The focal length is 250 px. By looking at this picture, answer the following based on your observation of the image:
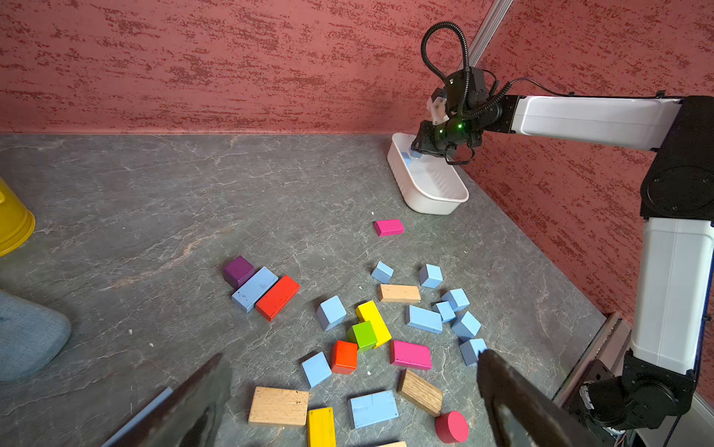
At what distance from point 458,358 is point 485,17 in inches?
33.30

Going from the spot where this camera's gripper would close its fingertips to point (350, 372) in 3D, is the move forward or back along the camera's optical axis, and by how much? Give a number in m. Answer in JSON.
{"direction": "forward", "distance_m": 0.233}

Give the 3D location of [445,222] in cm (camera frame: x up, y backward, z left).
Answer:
(-0.2, -63.3, -23.0)

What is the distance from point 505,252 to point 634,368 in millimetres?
305

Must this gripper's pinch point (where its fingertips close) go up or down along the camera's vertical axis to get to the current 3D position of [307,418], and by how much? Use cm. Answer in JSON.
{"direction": "down", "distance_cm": 16.3}

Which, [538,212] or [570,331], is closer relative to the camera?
[570,331]

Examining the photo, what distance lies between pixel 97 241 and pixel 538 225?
0.972 meters

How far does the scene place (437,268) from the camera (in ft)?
1.577

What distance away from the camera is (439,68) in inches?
30.52

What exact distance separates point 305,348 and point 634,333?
0.469 m

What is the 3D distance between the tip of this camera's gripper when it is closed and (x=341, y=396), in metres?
0.278

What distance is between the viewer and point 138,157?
44.8 centimetres

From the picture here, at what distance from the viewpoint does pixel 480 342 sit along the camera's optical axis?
407mm

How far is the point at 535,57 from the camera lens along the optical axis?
0.670 metres

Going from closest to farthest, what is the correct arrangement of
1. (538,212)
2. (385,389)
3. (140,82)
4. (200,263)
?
(385,389) < (200,263) < (140,82) < (538,212)

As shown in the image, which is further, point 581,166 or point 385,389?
point 581,166

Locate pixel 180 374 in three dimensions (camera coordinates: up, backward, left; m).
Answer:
(-0.162, -0.284, 0.196)

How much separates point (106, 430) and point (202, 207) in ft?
0.923

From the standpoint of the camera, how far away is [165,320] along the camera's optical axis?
311 mm

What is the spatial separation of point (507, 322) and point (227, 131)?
70.9 cm

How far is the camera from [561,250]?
698 mm

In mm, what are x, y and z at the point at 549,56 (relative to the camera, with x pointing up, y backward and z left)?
(399, -646, -506)

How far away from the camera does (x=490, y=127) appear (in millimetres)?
465

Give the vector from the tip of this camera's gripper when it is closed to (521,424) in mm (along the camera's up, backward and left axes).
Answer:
(-4, 23, -48)

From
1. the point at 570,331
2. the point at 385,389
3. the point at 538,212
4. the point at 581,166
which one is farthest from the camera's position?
the point at 538,212

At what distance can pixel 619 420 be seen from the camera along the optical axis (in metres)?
0.371

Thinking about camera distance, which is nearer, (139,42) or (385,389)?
(385,389)
